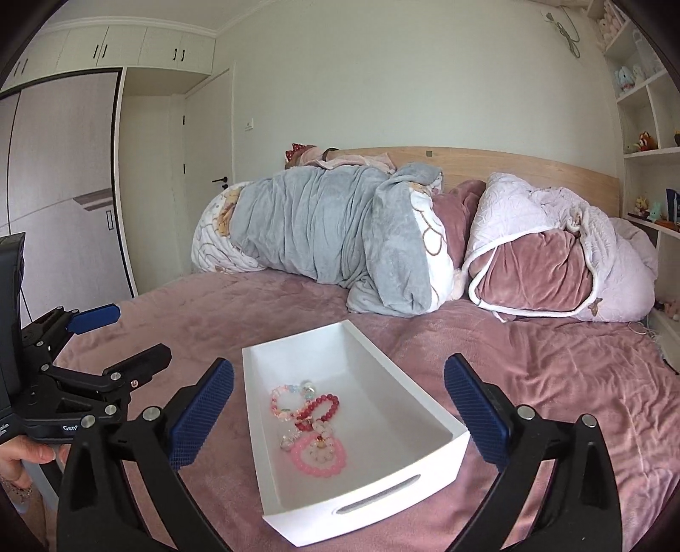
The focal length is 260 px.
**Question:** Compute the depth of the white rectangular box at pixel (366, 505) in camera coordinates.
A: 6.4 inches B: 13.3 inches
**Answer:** A: 6.4 inches

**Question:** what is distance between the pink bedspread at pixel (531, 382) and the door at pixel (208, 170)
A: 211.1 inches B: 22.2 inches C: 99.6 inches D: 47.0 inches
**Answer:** C: 99.6 inches

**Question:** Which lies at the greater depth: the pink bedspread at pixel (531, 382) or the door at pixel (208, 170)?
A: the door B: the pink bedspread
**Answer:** A: the door

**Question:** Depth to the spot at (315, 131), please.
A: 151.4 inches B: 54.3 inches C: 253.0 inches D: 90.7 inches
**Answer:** B: 54.3 inches

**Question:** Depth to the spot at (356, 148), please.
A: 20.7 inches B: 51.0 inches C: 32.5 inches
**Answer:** B: 51.0 inches

